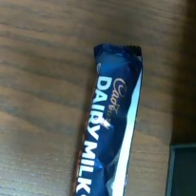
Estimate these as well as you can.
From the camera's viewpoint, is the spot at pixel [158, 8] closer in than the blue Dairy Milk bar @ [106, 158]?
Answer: no
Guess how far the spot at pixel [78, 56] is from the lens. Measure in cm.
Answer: Roughly 22.2 cm from the viewpoint.
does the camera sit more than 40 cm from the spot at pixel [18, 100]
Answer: no
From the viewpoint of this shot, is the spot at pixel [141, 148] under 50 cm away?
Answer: yes
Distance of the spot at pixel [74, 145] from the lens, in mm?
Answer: About 212 mm.
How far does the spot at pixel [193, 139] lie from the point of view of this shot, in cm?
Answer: I'd say 22.4 cm.
